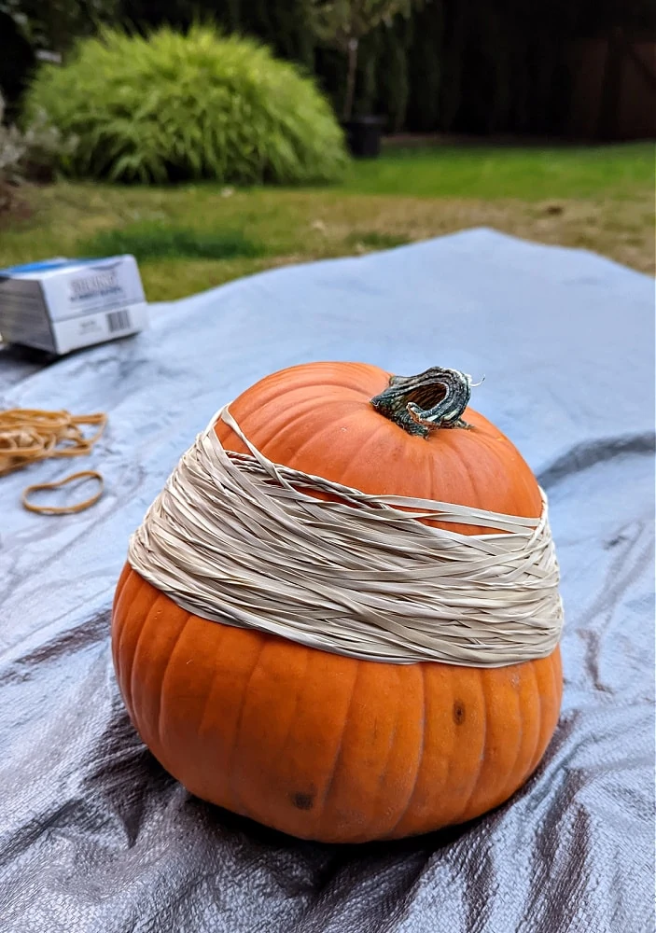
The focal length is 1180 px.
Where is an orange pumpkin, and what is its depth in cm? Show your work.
Position in the image: (321, 699)
Edge pixels: (310, 837), (381, 370)
Apparent span = √((381 - 310)² + (837 - 370)²) = 472 px
Physical span ≈ 25.0 cm
Distance = focal length · physical span / apparent span = 1180 · 25.0 / 472 = 62.5 cm
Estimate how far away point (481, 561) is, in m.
0.626
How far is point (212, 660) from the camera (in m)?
0.617
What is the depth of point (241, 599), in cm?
61.7
